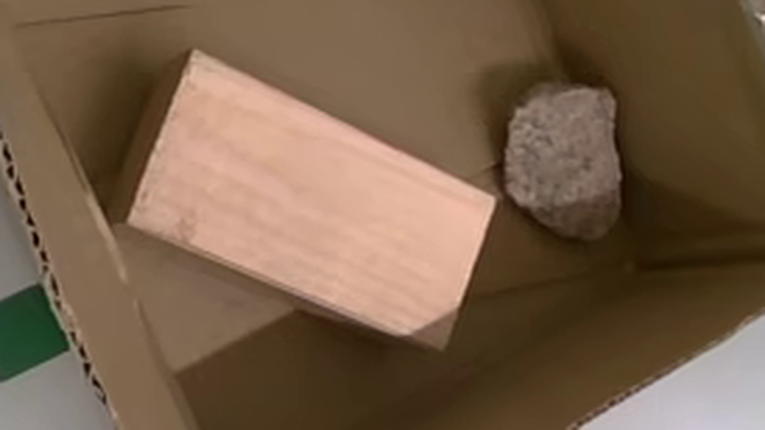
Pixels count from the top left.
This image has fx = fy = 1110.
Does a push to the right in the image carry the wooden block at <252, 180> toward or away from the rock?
toward

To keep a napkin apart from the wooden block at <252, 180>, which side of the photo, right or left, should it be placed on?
right

